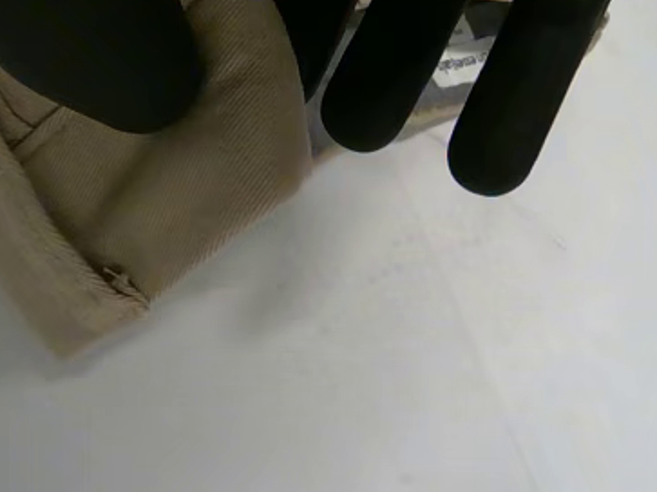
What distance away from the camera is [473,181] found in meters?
0.122

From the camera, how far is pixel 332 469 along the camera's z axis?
20.1cm

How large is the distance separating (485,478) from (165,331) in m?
0.114

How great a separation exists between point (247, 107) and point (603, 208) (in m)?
0.245

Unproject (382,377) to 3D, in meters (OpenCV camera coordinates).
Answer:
(0.016, 0.038, 0.218)

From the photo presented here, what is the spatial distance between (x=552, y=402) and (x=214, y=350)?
0.430 feet

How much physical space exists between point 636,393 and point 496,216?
0.087m

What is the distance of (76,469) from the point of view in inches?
6.39

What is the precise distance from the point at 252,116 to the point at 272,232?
0.099 m

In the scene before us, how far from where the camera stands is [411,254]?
0.786ft

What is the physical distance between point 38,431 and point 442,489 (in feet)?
0.391

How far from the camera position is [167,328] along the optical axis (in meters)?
0.182

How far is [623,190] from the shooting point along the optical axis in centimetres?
33.1

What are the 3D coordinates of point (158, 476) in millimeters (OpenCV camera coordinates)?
(-41, 54, 172)

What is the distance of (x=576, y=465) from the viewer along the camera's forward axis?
258 millimetres

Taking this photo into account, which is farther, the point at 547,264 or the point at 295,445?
the point at 547,264

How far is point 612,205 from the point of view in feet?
1.055

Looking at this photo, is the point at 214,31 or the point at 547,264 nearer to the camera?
the point at 214,31

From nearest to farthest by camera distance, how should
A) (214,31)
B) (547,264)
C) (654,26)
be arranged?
(214,31) → (547,264) → (654,26)

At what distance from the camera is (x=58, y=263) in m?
0.133

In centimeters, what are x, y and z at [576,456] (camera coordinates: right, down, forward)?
(8.4, 7.1, 25.9)

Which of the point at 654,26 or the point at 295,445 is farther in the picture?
the point at 654,26

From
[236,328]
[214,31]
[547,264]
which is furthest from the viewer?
[547,264]
